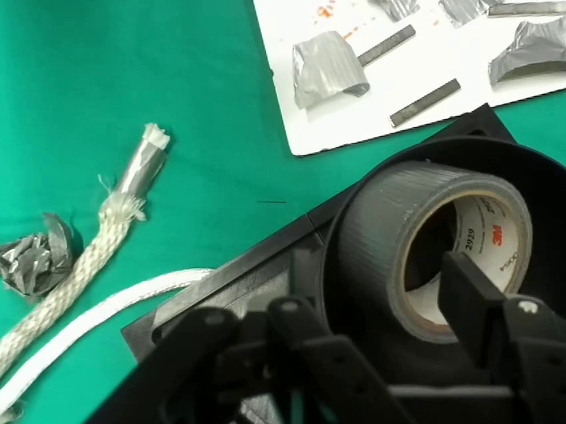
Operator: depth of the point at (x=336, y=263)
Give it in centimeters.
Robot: 29 cm
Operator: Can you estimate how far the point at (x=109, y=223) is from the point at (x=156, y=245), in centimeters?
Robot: 4 cm
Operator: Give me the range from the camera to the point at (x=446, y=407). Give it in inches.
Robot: 4 in
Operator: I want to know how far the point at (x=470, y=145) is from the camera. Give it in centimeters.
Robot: 29 cm
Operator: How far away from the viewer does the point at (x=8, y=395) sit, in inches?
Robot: 14 in
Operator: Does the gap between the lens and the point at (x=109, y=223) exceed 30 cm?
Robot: Yes
